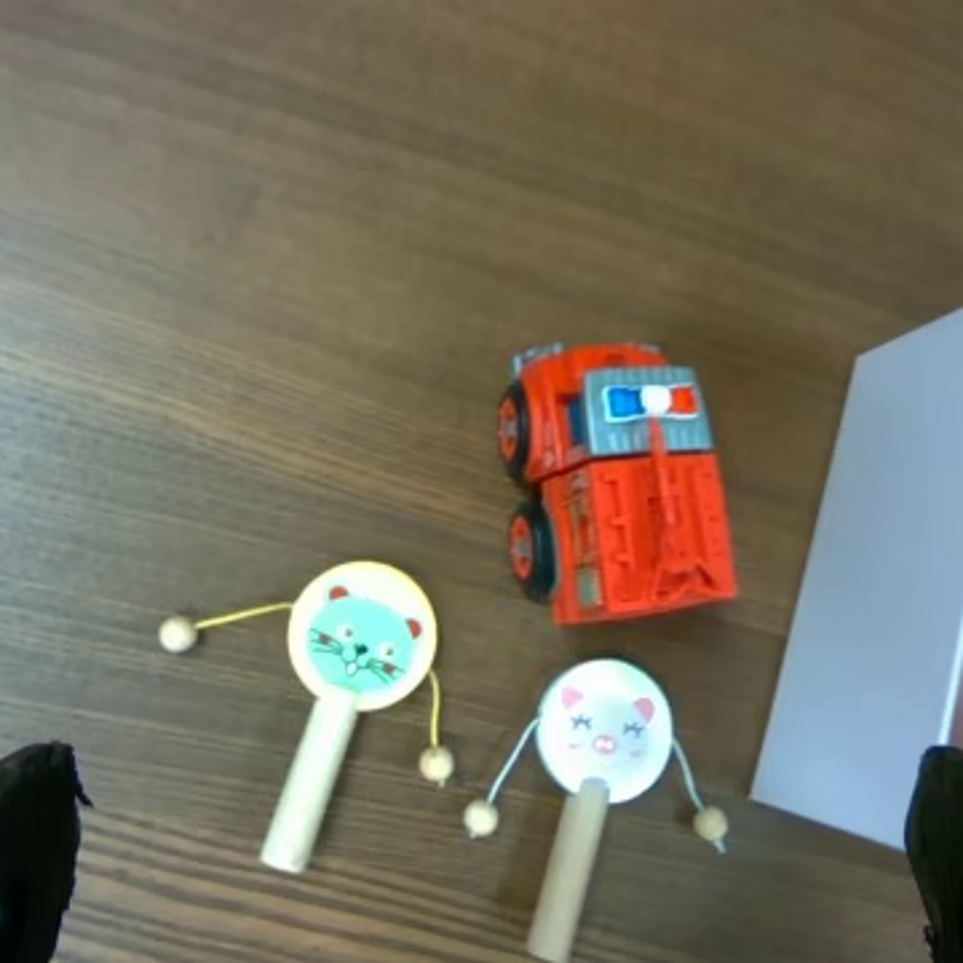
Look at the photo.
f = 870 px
Reading the picture as a north-up map, is the handle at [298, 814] further north than the red toy car? Format: JSON
Answer: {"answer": "no"}
If you edit the photo so the handle and the red toy car trade places, would the handle then be on the left or right of the red toy car? Format: JSON
Answer: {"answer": "right"}
If you stood opposite the camera facing the lens, which side is the handle on, left or right? Format: JSON
Answer: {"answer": "right"}
Measuring distance in pixels from the image's bottom edge, which of the handle or the red toy car is closer? Format: JSON
Answer: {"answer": "the handle"}
